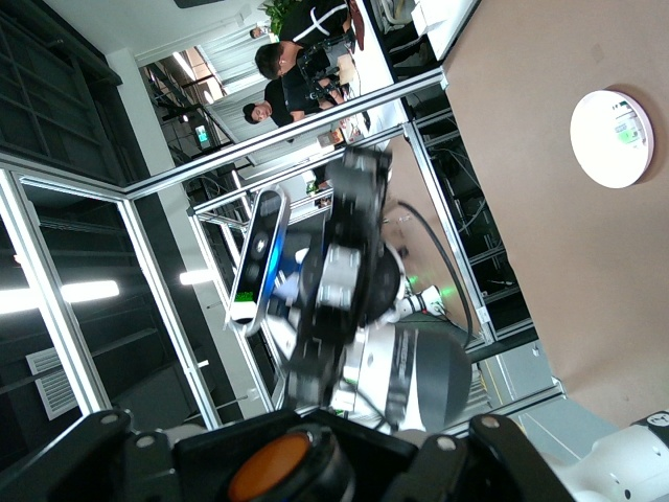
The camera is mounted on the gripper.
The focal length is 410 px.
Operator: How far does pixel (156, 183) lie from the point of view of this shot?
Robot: Maybe 133.0 cm.
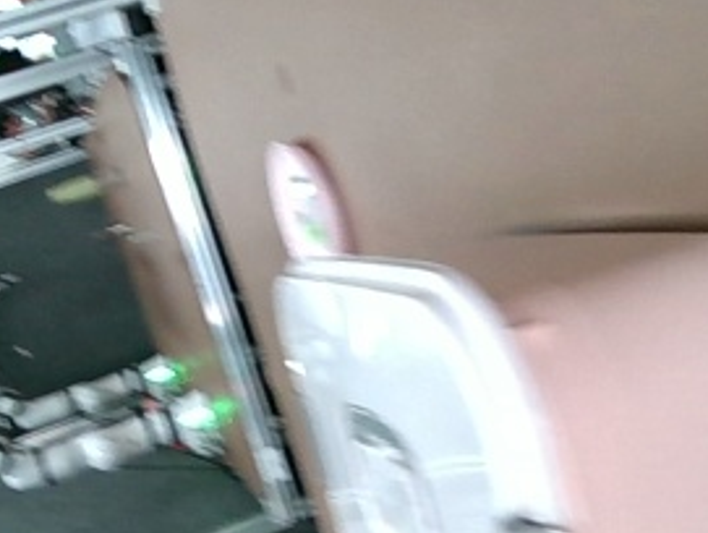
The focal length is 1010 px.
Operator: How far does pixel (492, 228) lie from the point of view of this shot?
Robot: Maybe 69.5 cm.
